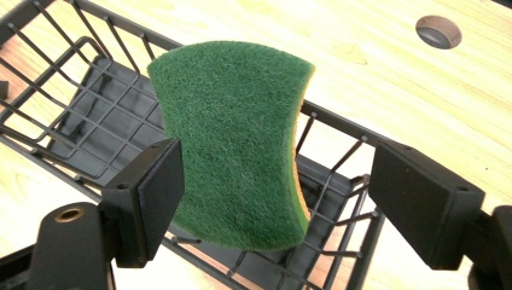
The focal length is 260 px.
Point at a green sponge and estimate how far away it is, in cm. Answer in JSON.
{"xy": [230, 83], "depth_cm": 11.3}
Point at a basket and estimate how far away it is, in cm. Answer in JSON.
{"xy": [94, 125], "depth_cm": 18.7}
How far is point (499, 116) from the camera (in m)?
0.249
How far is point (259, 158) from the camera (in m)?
0.118
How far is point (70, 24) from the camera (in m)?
0.283
